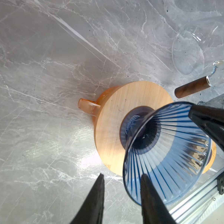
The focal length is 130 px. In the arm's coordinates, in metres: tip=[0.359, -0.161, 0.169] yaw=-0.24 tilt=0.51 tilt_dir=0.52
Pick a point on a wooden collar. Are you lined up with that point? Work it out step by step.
Wooden collar: at (113, 120)
Spot straight below the gripper: (103, 150)
Gap right in the image ≈ 0.013 m
Gap up in the image ≈ 0.032 m
Image right, in the arm's axes = (cos(yaw), sin(yaw)) = (cos(-0.24), sin(-0.24)) = (0.971, -0.238)
Image up, in the arm's axes = (-sin(yaw), cos(yaw)) = (0.238, 0.971)
Move = gap right × image right + gap up × image up = 0.013 × (0.971, -0.238) + 0.032 × (0.238, 0.971) = (0.020, 0.028) m
Target = tip + move = (0.359, -0.161) + (0.020, 0.028) = (0.379, -0.133) m
Distance to move = √(0.020² + 0.028²) = 0.034 m
Lined up (within 0.02 m)? 0.034 ≥ 0.02, so no
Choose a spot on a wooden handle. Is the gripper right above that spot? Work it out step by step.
Wooden handle: at (191, 89)
Spot straight below the gripper: (103, 150)
Gap right in the image ≈ 0.181 m
Gap up in the image ≈ 0.069 m
Image right, in the arm's axes = (cos(yaw), sin(yaw)) = (cos(-0.24), sin(-0.24)) = (0.971, -0.238)
Image up, in the arm's axes = (-sin(yaw), cos(yaw)) = (0.238, 0.971)
Move = gap right × image right + gap up × image up = 0.181 × (0.971, -0.238) + 0.069 × (0.238, 0.971) = (0.192, 0.024) m
Target = tip + move = (0.359, -0.161) + (0.192, 0.024) = (0.551, -0.137) m
Distance to move = √(0.192² + 0.024²) = 0.193 m
Lined up (within 0.02 m)? 0.193 ≥ 0.02, so no
